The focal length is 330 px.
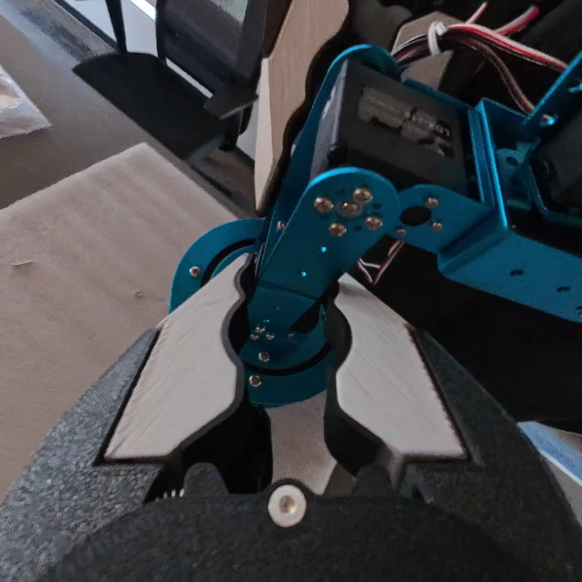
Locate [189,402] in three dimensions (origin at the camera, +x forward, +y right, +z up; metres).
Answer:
(0.072, -0.022, -0.024)

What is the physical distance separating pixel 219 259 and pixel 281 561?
6.25 inches

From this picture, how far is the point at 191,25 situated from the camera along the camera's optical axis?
1245 mm

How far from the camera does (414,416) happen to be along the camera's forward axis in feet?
0.228

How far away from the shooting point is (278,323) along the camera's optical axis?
143 millimetres

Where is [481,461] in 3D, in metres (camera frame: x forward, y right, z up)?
(0.062, 0.036, -0.032)

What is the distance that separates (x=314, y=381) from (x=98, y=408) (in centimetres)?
11.9

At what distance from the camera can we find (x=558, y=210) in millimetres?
92

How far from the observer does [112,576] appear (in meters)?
0.044

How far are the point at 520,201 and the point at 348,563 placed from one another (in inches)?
3.84

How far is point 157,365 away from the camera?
0.268ft

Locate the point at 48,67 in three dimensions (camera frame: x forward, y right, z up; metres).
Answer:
(0.327, -0.237, 0.219)

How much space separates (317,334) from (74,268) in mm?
192

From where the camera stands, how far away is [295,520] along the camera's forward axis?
0.167 ft

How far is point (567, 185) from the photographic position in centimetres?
8.6

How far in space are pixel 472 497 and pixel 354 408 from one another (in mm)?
25

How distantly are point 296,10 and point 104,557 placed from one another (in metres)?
0.182

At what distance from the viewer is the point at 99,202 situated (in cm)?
27.8
